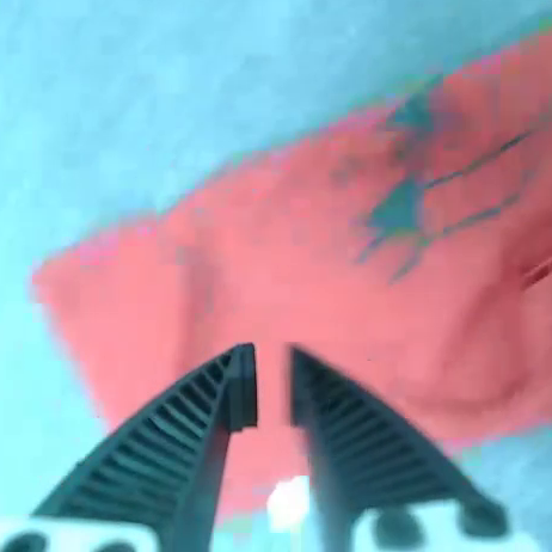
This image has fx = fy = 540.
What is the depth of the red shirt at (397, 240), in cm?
22.9
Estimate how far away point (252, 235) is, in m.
0.245
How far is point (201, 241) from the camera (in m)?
0.252
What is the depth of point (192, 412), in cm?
10.7
